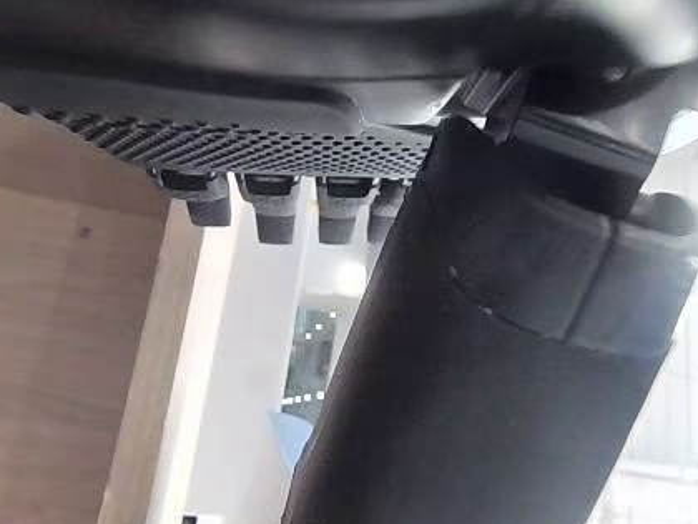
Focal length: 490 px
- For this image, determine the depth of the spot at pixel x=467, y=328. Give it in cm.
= 5.2
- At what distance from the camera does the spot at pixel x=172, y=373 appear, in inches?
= 7.7
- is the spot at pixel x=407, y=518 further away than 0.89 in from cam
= Yes.
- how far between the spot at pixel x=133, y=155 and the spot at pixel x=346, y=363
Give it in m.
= 0.066
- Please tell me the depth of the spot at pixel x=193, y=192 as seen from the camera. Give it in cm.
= 13.5
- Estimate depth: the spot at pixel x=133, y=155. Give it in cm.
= 10.0
